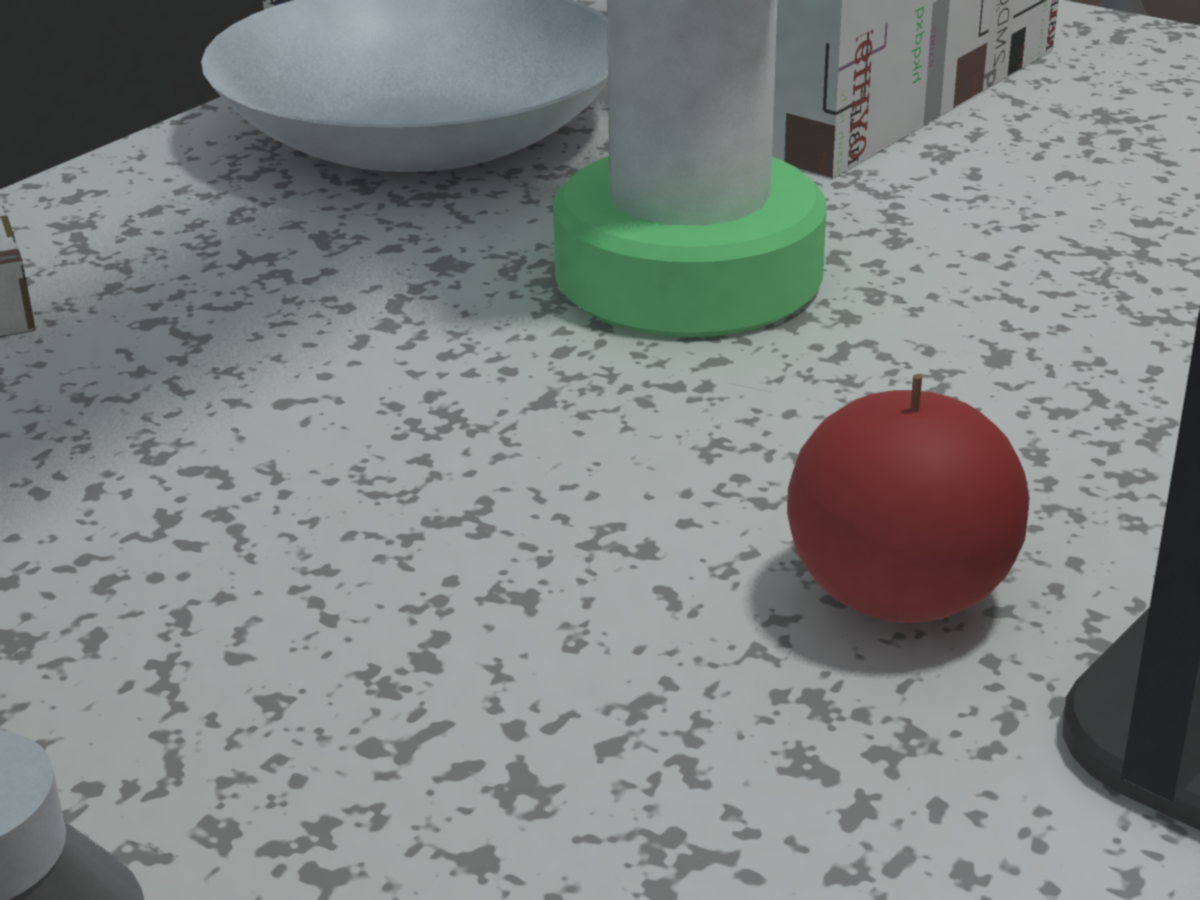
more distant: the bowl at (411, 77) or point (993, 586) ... The bowl at (411, 77)
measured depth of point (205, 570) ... 55 cm
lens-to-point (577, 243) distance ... 67 cm
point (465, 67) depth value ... 88 cm
